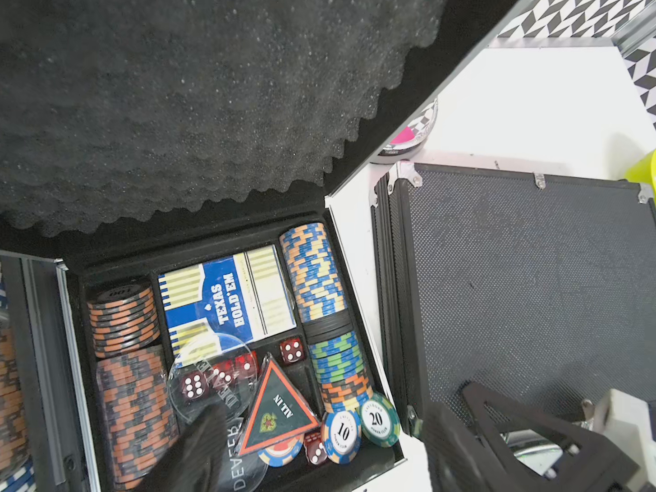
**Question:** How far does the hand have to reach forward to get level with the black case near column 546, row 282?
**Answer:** ~154 millimeters

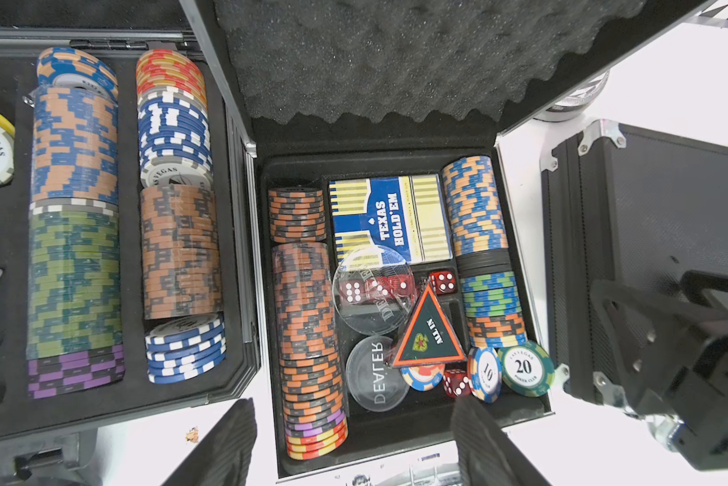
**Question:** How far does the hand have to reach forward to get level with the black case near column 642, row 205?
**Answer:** ~152 millimeters

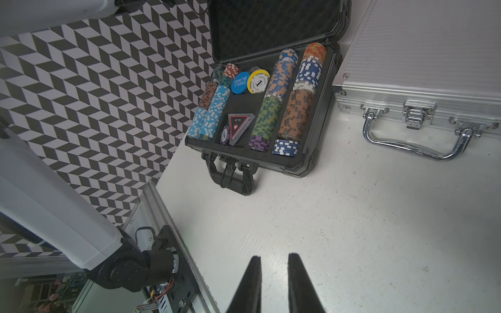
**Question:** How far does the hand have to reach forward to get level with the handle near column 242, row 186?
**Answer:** ~200 millimeters

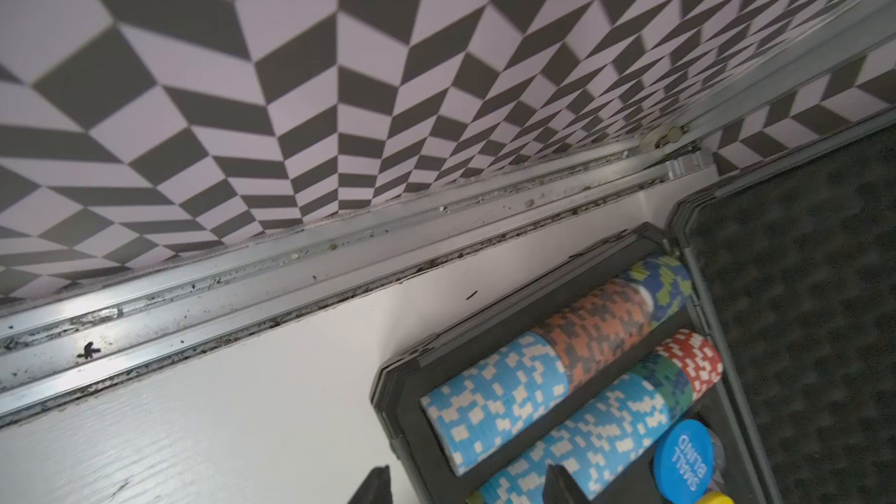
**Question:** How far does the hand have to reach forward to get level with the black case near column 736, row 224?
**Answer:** ~149 millimeters

